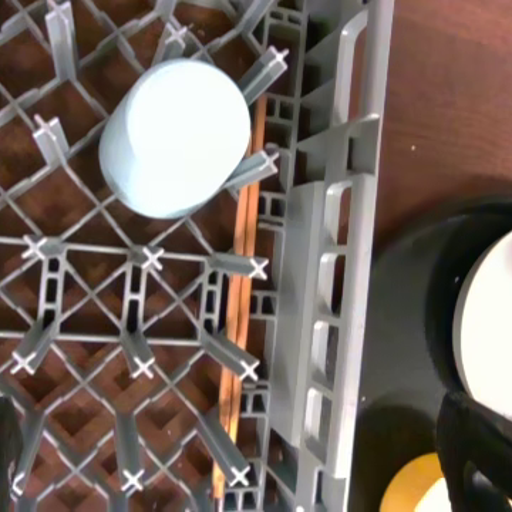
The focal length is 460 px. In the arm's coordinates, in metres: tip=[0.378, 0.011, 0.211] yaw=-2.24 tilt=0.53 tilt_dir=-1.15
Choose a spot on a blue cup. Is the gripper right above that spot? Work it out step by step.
Blue cup: pixel (175, 135)
Going straight down, the gripper lands at: (144, 312)
Error right in the picture ≈ 0.005 m
Error up in the picture ≈ 0.088 m
Picture right, in the arm's axes = (cos(yaw), sin(yaw)) = (cos(-2.24), sin(-2.24)) = (-0.620, -0.784)
Picture up, in the arm's axes = (-sin(yaw), cos(yaw)) = (0.784, -0.620)
Move = error right × picture right + error up × picture up = 0.005 × (-0.620, -0.784) + 0.088 × (0.784, -0.620) = (0.066, -0.058) m
Target = tip + move = (0.378, 0.011) + (0.066, -0.058) = (0.444, -0.047) m
Distance to move = √(0.066² + (-0.058)²) = 0.088 m
Lined up (within 0.02 m)? 0.088 ≥ 0.02, so no
